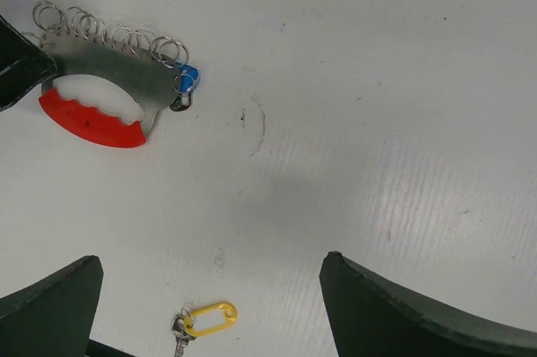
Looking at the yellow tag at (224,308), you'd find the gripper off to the left in this shot.
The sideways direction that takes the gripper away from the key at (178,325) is right.
